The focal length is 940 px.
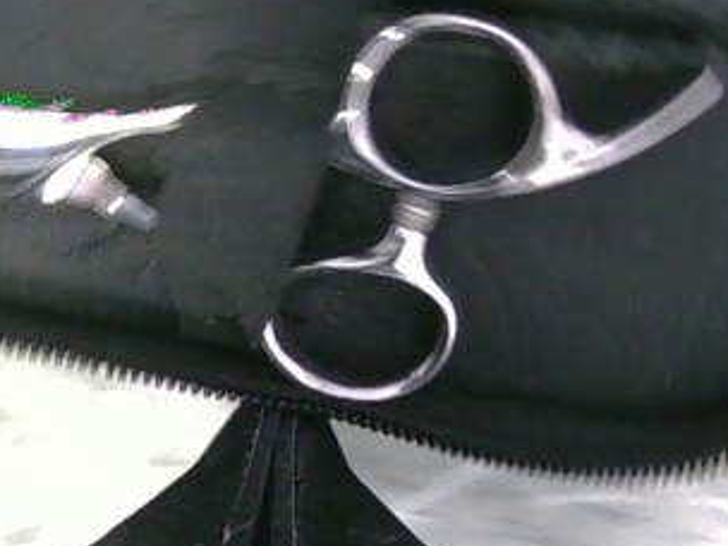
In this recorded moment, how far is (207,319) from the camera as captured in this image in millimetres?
142

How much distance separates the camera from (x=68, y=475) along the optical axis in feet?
0.514

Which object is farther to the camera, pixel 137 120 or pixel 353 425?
pixel 353 425

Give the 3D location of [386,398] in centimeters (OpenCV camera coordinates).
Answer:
(0.3, 2.0, 14.7)

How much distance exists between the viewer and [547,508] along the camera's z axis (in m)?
0.161

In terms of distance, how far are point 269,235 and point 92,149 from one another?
2.8cm

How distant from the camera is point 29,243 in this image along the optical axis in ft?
0.448

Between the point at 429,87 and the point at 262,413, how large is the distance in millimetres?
50

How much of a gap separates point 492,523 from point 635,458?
27mm

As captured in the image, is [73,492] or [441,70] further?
[73,492]

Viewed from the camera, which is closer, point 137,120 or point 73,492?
point 137,120

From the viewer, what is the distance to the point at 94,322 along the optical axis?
0.466 feet

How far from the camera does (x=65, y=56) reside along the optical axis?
0.126 meters

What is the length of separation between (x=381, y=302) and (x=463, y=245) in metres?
0.015

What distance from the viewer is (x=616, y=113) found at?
130mm

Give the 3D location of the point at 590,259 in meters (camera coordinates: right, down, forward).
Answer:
(0.033, -0.002, 0.139)

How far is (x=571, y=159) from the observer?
132 mm

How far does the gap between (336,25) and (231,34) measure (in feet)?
0.046

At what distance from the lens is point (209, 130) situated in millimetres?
130

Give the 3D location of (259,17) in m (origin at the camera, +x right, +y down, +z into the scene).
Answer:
(-0.014, -0.034, 0.125)

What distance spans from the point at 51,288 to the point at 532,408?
7.7 centimetres
